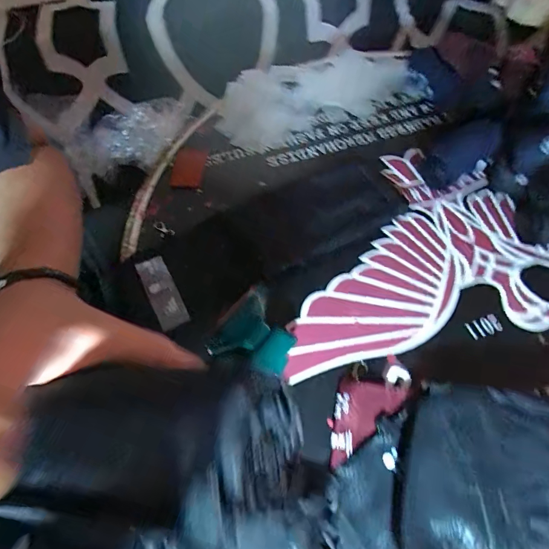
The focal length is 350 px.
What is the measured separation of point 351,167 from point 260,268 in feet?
0.79

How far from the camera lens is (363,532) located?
330 millimetres

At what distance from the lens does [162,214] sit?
0.55m

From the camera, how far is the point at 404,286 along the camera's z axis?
0.47 meters

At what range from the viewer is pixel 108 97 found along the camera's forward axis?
3.229 ft

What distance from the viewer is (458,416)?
14.04 inches

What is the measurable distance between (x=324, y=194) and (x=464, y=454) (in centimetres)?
39.4

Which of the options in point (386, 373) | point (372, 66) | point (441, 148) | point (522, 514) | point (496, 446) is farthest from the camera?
point (372, 66)

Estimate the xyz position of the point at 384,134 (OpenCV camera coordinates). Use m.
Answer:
(0.200, -0.254, 0.639)

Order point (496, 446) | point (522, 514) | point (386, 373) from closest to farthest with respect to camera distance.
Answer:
point (522, 514) → point (496, 446) → point (386, 373)

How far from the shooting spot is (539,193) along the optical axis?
499 millimetres

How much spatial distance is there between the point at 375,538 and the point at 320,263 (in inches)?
12.15

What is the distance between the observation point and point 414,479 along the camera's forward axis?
34.3 cm

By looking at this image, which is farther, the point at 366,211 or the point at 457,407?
the point at 366,211

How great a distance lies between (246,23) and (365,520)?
3.829ft

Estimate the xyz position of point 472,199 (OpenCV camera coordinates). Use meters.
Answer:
(0.310, -0.117, 0.553)

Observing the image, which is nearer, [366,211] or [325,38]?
[366,211]

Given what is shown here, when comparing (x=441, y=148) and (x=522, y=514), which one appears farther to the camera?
(x=441, y=148)

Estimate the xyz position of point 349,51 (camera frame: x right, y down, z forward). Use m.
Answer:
(0.160, -0.478, 0.757)

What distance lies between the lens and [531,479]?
1.052 feet

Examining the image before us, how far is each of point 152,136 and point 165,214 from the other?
45.4cm

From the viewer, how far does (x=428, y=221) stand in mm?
529

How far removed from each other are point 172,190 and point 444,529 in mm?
559
